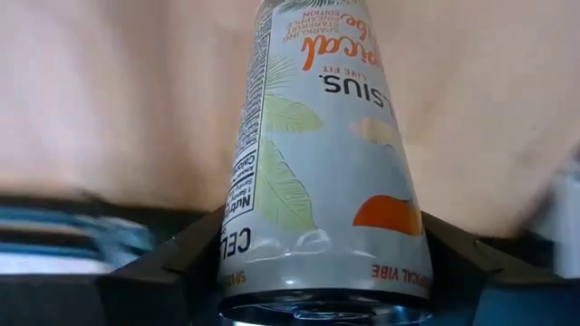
Am I right that the spot at pixel <411, 129> is closer to the camera than the spot at pixel <320, 270>, or not?
No
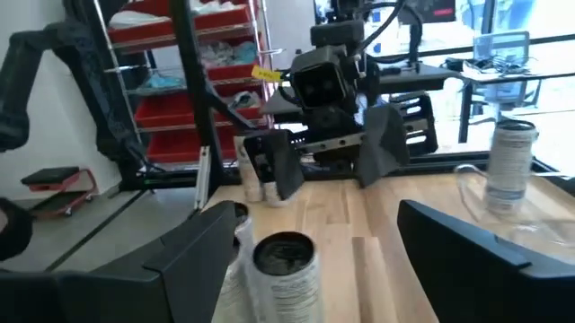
Am I right that the can seen at <287, 267> is closer to the camera than the spot at pixel <234, 21>, or not?
Yes
